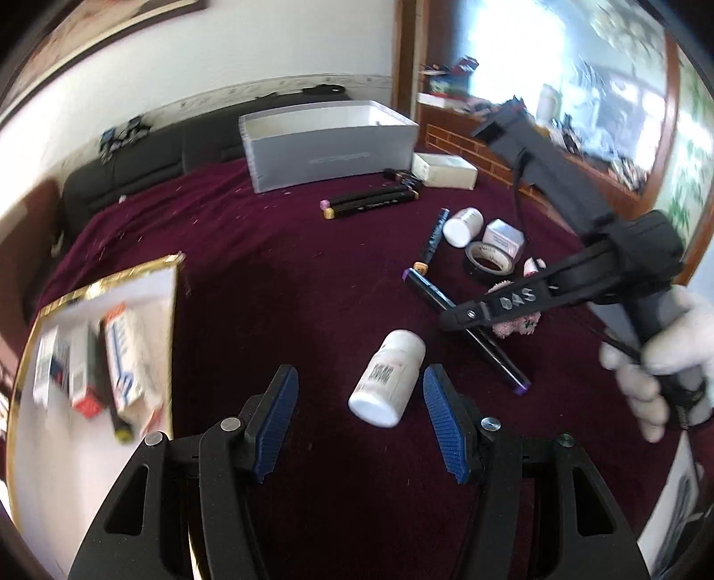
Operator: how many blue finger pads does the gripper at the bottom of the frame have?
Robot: It has two blue pads.
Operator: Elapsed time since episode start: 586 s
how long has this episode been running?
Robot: It has been running for 586 s.
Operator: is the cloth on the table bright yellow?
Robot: No, it's a dark maroon.
Operator: How much jaw opening does the white pill bottle at (x=387, y=377) require, in cm? A rough figure will do. Leave out the unit.
Robot: 3
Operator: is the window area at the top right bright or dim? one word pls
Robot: Bright
Operator: For this image, determine the depth of the marker at (x=500, y=357). Give it in cm. A rough figure will do. Leave out the unit.
Robot: 18
